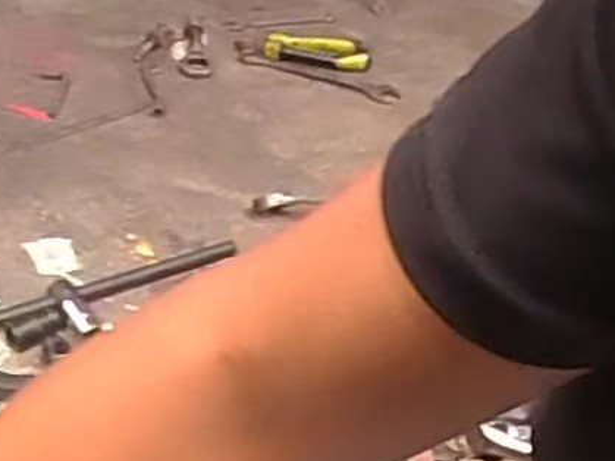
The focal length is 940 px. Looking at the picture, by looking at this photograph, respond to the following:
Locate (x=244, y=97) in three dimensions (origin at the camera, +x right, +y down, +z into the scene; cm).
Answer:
(-7.5, -15.7, 109.9)

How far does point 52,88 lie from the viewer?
105.8 cm

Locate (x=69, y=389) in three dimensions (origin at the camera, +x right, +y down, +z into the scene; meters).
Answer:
(-0.072, 0.048, 0.280)

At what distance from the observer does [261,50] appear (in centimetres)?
121.2

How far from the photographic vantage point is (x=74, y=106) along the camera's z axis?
1.028 metres

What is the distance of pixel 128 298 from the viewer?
77.6cm

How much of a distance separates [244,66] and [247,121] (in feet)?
0.448

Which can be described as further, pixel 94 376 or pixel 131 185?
pixel 131 185

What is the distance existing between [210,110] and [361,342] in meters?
0.849

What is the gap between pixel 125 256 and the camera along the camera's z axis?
0.828m

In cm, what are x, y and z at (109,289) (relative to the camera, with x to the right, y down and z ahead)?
(-16.5, 4.9, 77.0)

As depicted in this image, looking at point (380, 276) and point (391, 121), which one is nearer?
point (380, 276)

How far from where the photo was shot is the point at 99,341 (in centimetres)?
28.4

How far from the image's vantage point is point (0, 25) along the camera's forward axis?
1.193m

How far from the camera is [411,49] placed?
1257mm

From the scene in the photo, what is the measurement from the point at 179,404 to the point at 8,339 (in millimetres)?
485

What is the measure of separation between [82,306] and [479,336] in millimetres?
557

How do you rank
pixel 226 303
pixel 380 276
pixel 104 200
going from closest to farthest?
pixel 380 276 < pixel 226 303 < pixel 104 200

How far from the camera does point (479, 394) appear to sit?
0.785 feet

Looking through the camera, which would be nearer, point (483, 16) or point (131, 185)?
point (131, 185)

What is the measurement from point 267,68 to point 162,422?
93.9cm

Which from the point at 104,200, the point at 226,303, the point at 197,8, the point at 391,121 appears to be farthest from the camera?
the point at 197,8
